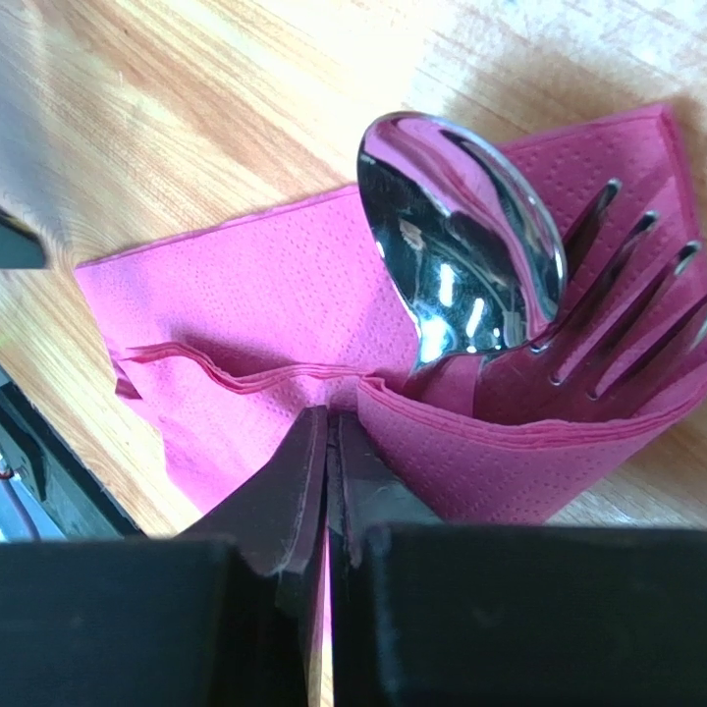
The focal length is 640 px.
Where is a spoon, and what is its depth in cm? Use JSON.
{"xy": [465, 234], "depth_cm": 8.4}
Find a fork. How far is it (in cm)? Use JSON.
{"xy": [509, 401], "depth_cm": 10.6}
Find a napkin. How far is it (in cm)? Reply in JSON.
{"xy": [255, 325], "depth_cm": 15.5}
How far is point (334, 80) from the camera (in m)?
0.106
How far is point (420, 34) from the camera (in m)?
0.091
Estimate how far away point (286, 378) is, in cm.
14.9
